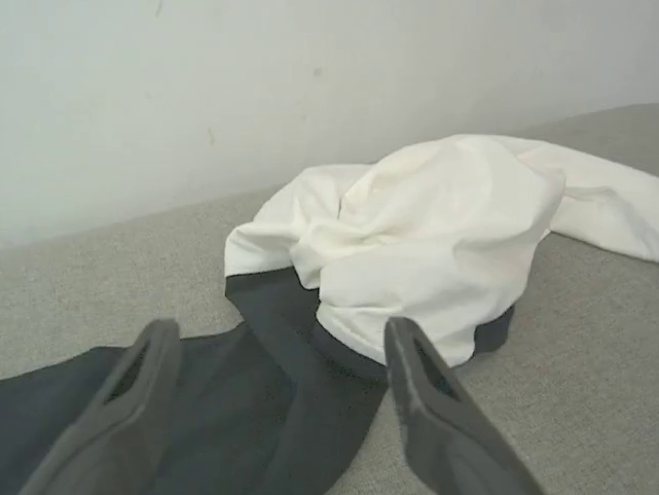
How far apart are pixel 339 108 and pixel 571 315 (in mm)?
357

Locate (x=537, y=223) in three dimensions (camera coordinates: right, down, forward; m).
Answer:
(0.102, -0.011, 0.257)

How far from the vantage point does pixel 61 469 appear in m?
0.06

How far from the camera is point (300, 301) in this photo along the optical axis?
0.29 meters

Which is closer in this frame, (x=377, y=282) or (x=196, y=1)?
(x=377, y=282)

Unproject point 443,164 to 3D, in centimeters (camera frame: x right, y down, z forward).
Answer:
(6.3, -4.7, 29.1)

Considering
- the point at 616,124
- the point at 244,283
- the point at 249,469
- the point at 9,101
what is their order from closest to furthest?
1. the point at 249,469
2. the point at 244,283
3. the point at 9,101
4. the point at 616,124

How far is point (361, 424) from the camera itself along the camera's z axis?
0.24 m

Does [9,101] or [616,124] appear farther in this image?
[616,124]

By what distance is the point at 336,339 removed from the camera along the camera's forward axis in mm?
252

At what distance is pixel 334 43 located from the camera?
1.728 feet

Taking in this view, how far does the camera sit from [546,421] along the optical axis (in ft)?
0.82

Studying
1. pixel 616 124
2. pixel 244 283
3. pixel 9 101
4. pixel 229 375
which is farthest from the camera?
pixel 616 124

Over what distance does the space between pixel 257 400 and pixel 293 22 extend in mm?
388

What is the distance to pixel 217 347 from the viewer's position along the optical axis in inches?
10.77

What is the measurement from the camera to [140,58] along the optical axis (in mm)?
456

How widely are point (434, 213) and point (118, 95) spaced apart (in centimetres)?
34.5

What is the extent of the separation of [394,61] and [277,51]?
0.454ft

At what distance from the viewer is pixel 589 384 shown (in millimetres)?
268

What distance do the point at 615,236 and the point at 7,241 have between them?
0.55m

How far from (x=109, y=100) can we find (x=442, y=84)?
1.233ft

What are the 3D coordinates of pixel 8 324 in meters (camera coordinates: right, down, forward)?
(-0.197, 0.047, 0.294)

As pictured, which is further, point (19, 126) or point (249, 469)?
point (19, 126)
